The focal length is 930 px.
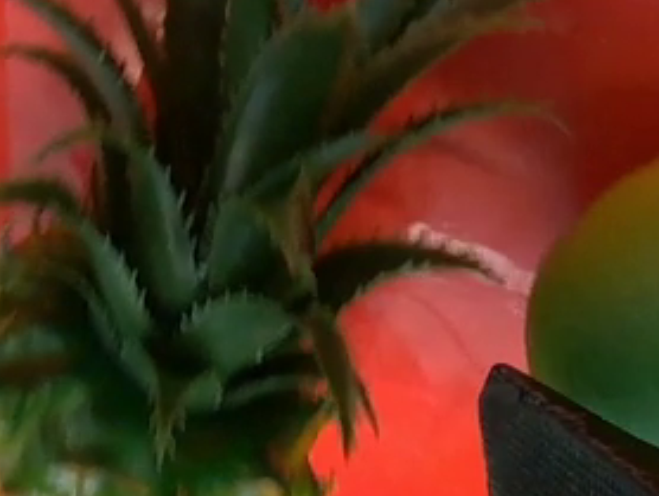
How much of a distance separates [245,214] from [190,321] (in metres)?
0.024

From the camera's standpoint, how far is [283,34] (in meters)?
0.129

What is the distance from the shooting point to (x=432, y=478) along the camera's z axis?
0.263 m

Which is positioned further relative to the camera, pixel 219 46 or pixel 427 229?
pixel 427 229

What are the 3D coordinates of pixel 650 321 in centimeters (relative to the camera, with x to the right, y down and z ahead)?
(4.9, 1.1, 15.1)

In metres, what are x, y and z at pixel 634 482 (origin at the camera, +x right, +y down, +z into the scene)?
(0.033, 0.025, 0.104)

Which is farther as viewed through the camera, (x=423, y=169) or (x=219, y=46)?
(x=423, y=169)

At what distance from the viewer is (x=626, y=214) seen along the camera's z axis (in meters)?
0.161

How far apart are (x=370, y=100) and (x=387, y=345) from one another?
3.83 inches

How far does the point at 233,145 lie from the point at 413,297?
0.093 m

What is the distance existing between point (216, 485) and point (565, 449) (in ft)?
0.230

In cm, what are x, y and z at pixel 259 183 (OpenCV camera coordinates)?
(-1.2, -1.1, 14.3)

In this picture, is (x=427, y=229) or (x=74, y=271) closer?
(x=74, y=271)

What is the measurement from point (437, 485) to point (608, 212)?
124 mm

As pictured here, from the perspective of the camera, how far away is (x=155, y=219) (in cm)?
14.5

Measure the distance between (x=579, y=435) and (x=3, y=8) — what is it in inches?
6.15

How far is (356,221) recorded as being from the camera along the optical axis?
0.209 m

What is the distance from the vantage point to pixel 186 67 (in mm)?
153

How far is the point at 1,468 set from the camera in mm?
157

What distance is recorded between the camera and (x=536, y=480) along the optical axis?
0.131 m

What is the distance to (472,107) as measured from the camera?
0.178m
